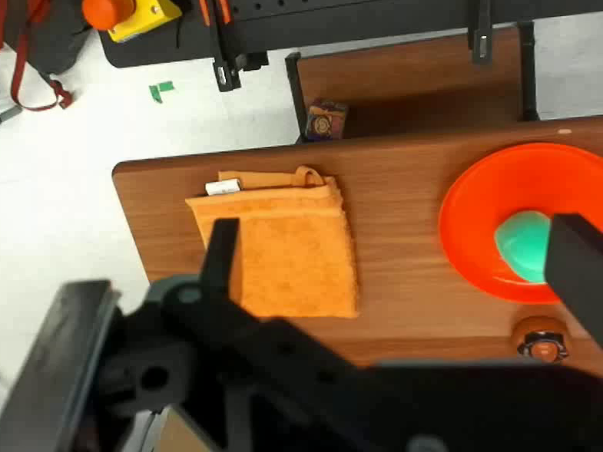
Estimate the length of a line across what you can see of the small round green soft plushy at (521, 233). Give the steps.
True span ≈ 6.1 cm
Opposite edges: (517, 274), (524, 211)
Span in pixels = √((524 - 517)² + (274 - 211)²) = 63 px
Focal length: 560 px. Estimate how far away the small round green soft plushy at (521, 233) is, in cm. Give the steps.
Depth = focal length · true span / span in pixels = 560 · 6.1 / 63 = 54.2 cm
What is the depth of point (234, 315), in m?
0.109
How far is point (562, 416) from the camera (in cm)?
8.5
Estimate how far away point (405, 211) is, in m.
0.611
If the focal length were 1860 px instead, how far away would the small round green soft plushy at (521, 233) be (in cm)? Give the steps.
Depth = focal length · true span / span in pixels = 1860 · 6.1 / 63 = 180.1 cm
